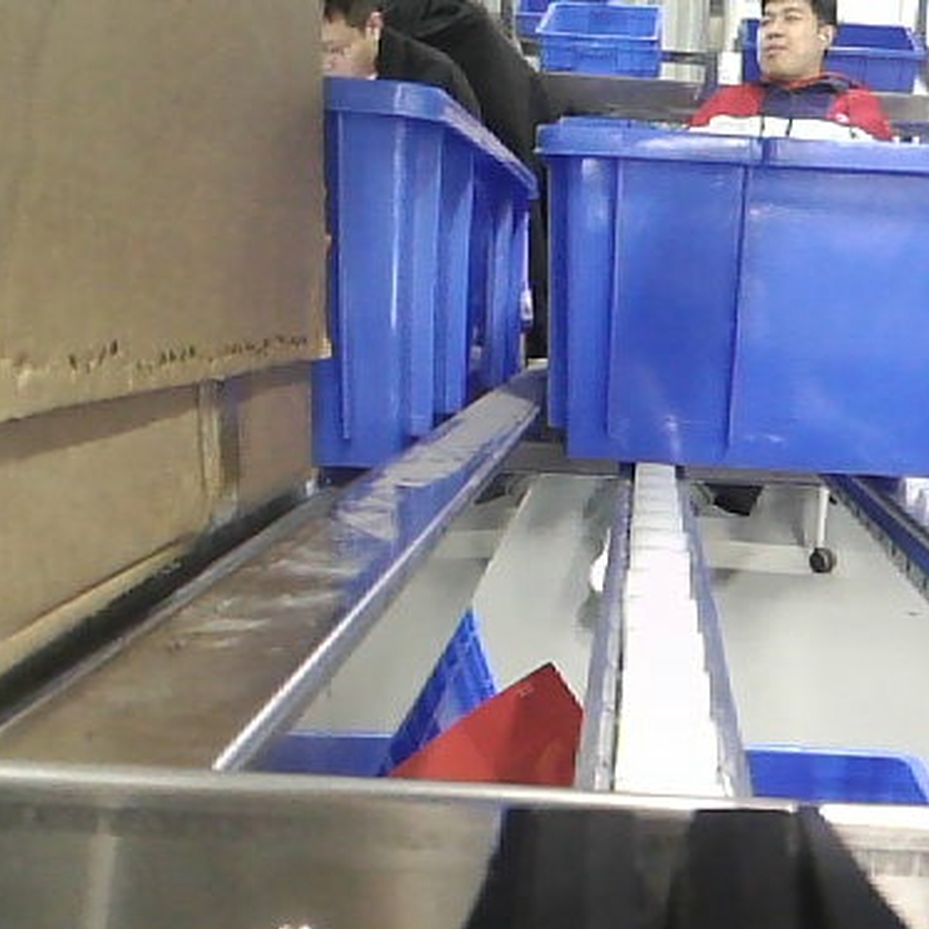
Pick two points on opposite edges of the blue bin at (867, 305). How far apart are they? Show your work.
Actual size: about 17.4 cm
Edge pixels: (856, 473), (878, 142)
Size in the image = sqrt((878 - 856)^2 + (473 - 142)^2) = 332 px
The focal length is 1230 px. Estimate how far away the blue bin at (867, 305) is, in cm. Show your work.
Depth = focal length * actual size / size in the image = 1230 * 17.4 / 332 = 64.5 cm
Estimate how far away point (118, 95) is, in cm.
32.8
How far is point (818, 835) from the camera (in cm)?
10.4
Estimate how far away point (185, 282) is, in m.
0.387
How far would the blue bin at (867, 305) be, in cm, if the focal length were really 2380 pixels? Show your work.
Depth = focal length * actual size / size in the image = 2380 * 17.4 / 332 = 124.7 cm
